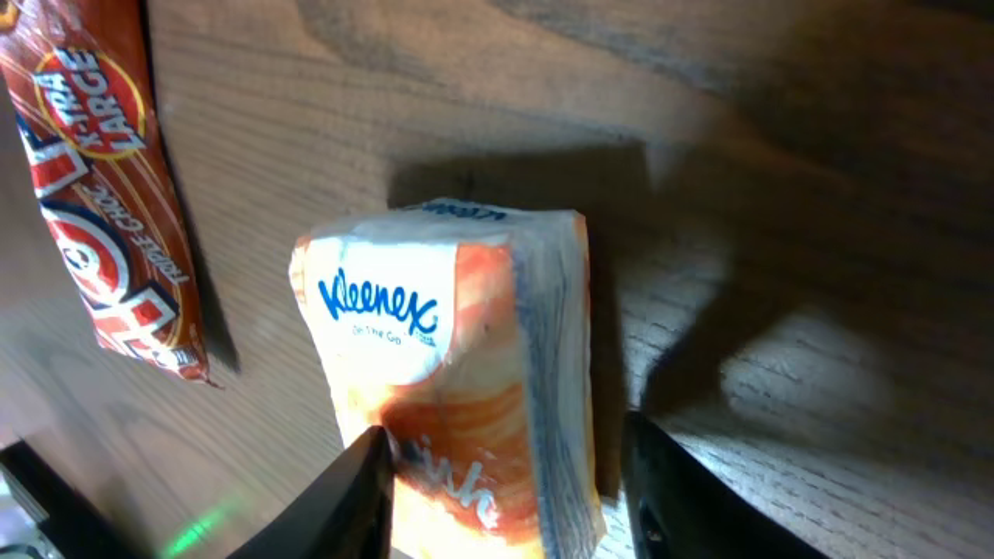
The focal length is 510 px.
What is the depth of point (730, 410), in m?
0.091
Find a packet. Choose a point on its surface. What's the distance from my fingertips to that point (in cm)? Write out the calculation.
Where the fingertips would meet: at (491, 462), depth ≈ 9.5 cm
Packet: at (440, 286), depth ≈ 7.7 cm
Forward = object depth - fingertip depth = 7.7 - 9.5 = -1.8 cm
Right of the fingertips ≈ -0.8 cm
Down from the fingertips ≈ -3.3 cm
Straight-line distance = √(forward² + right² + down²) = √((-1.8)² + (-0.8)² + (-3.3)²) = 3.8 cm
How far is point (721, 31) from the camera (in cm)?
7.2
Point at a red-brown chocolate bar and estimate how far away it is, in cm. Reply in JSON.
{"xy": [73, 62], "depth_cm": 12.9}
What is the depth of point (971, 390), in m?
0.071
